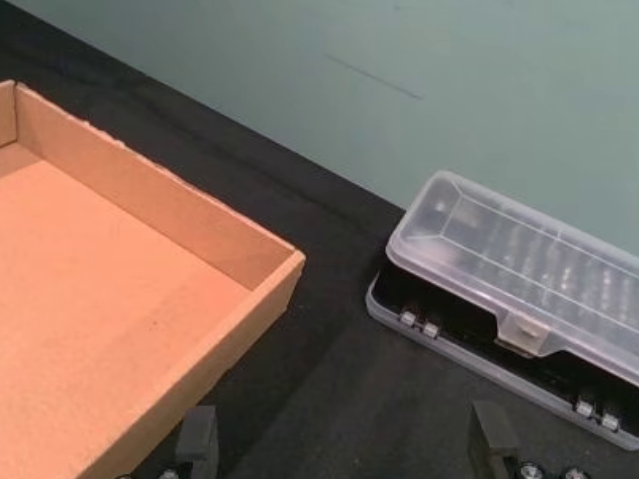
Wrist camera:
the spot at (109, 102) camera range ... 17 inches
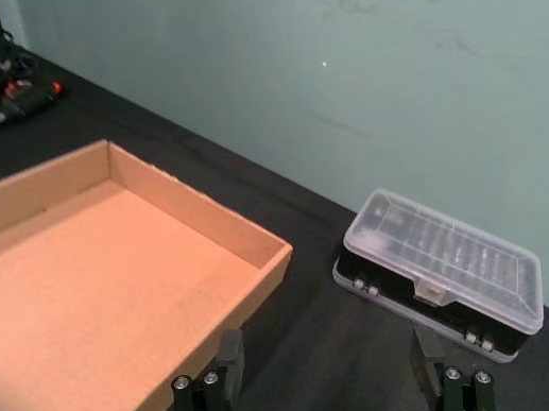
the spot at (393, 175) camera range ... 27 inches
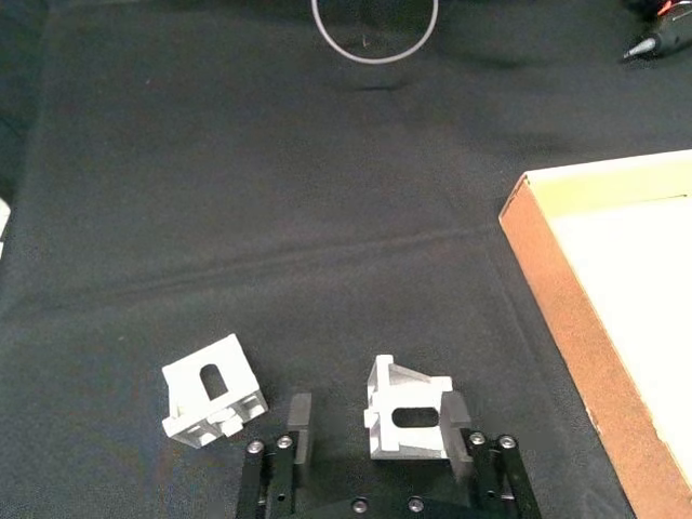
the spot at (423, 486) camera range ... 7 inches
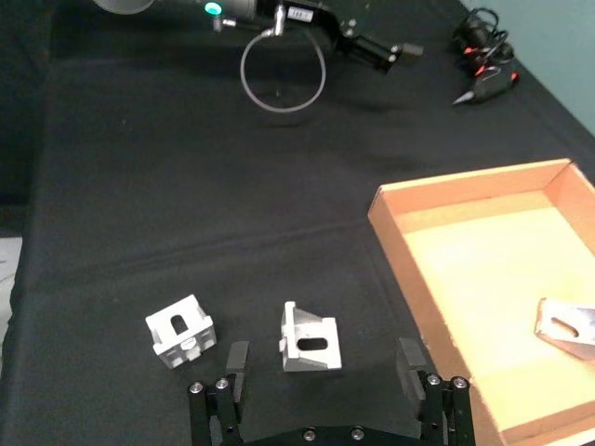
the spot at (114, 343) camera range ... 10 inches
